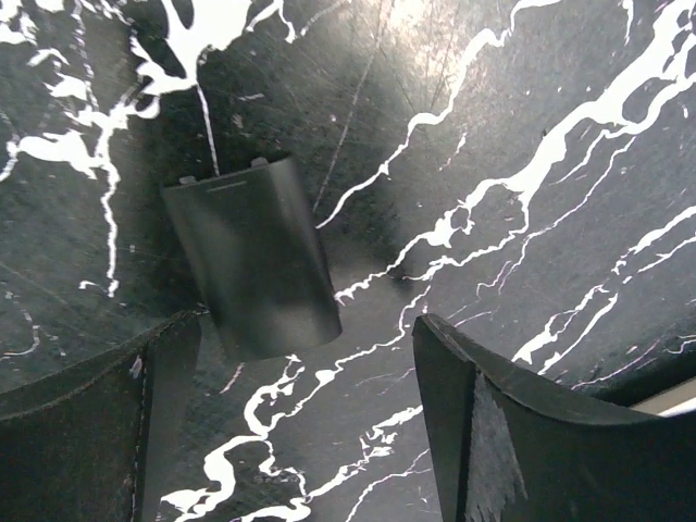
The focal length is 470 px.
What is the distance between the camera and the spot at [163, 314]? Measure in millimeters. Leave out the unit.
153
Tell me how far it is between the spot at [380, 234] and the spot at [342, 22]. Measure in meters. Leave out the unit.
0.060
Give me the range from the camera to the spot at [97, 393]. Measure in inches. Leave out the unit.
3.2
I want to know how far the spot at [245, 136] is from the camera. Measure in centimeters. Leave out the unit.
12.5
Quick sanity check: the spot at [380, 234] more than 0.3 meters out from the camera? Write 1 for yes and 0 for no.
0
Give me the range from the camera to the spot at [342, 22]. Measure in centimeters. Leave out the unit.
11.4
